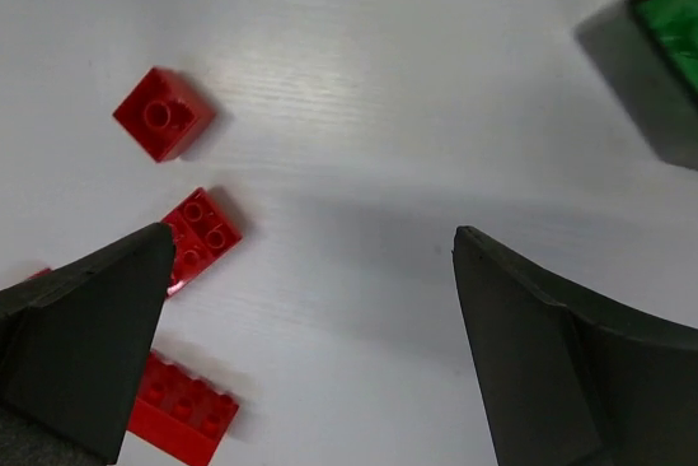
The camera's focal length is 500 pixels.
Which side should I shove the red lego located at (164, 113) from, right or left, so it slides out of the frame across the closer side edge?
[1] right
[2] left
1

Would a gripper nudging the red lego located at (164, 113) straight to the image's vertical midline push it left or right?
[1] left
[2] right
2

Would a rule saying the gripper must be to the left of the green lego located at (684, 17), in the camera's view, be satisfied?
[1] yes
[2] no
1

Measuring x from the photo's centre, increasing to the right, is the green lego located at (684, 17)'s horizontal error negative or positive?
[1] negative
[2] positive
2

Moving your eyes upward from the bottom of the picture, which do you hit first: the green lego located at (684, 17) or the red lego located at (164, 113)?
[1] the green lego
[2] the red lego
2

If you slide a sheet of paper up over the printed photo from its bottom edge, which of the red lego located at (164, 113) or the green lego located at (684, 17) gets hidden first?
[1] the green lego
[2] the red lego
2

